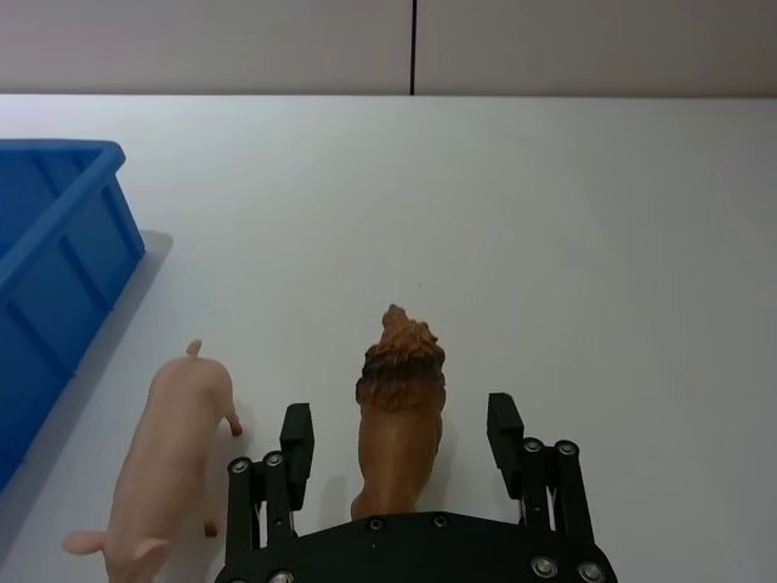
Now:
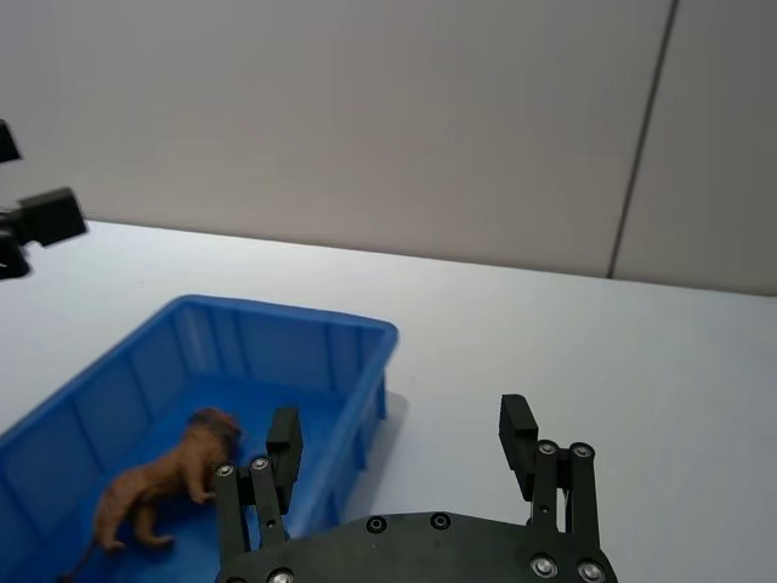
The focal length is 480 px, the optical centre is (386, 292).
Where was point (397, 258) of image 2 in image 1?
[181, 98]
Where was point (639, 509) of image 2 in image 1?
[399, 297]
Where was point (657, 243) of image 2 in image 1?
[450, 50]
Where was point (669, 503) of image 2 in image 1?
[429, 286]
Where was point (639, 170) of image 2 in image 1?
out of view
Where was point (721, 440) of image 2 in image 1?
[487, 226]
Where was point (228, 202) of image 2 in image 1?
out of view
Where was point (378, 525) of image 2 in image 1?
on the gripper
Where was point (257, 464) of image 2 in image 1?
on the gripper
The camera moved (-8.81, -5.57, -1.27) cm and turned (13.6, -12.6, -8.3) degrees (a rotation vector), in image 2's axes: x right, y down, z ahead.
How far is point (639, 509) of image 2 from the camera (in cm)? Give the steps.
Match in image 1: (399, 297)
Lens distortion: small
Corrected for the turn = (399, 297) rotated by (-13.6, 12.6, 8.3) degrees = (500, 426)
Parallax in x = 500 − 639 = -139 px
Pixels from centre = 500 − 386 = 114 px
Depth = (focal length × move right − pixels from centre × move ahead) ÷ parallax = (480 × (-8.81) − 114 × (-1.27)) ÷ (-139) = (-4228.8 − (-144.78)) ÷ (-139) = -4084.02 ÷ (-139) = 29.4 cm
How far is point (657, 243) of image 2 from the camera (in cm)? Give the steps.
Match in image 1: (450, 50)
Lens distortion: small
Corrected for the turn = (450, 50) rotated by (-13.6, 12.6, 8.3) degrees = (578, 189)
Parallax in x = 578 − 657 = -79 px
Pixels from centre = 578 − 386 = 192 px
Depth = (focal length × move right − pixels from centre × move ahead) ÷ parallax = (480 × (-8.81) − 192 × (-1.27)) ÷ (-79) = (-4228.8 − (-243.84)) ÷ (-79) = -3984.96 ÷ (-79) = 50.4 cm
